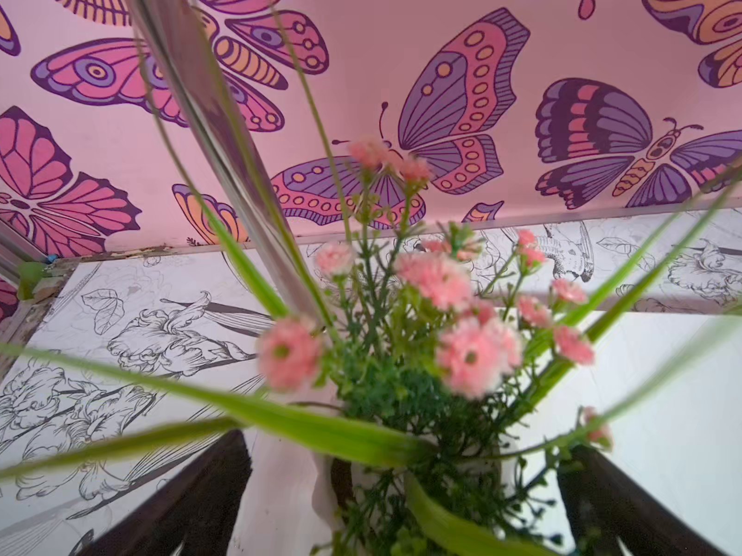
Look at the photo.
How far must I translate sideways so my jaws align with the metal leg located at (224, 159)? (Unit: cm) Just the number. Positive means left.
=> 7.6
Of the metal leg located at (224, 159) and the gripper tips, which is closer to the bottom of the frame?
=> the gripper tips
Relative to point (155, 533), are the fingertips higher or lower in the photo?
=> higher
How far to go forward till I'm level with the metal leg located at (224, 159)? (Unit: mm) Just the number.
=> 77
